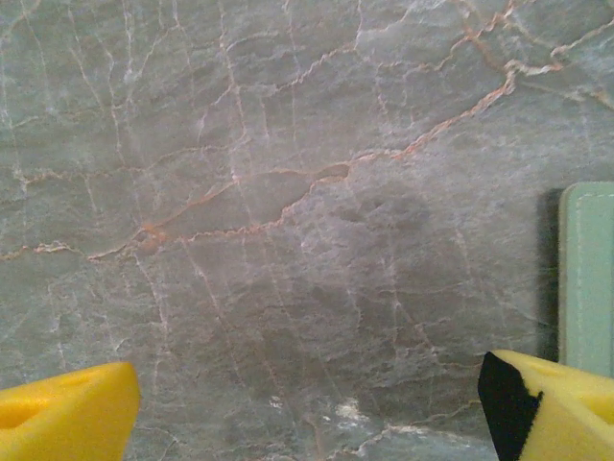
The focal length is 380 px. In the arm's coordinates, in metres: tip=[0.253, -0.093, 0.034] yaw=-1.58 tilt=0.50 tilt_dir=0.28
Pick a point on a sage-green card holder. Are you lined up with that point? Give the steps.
Sage-green card holder: pixel (587, 204)
Where the gripper would land: (320, 343)
Error right in the picture ≈ 0.076 m
Error up in the picture ≈ 0.042 m
Picture right, in the arm's axes = (cos(yaw), sin(yaw)) = (cos(-1.58), sin(-1.58)) = (-0.009, -1.000)
Picture up, in the arm's axes = (-sin(yaw), cos(yaw)) = (1.000, -0.009)
Move = error right * picture right + error up * picture up = 0.076 * (-0.009, -1.000) + 0.042 * (1.000, -0.009) = (0.041, -0.076) m
New position = tip + move = (0.253, -0.093) + (0.041, -0.076) = (0.294, -0.169) m
Length of the move = sqrt(0.041^2 + (-0.076)^2) = 0.086 m
Lined up (within 0.02 m)? 0.086 >= 0.02, so no
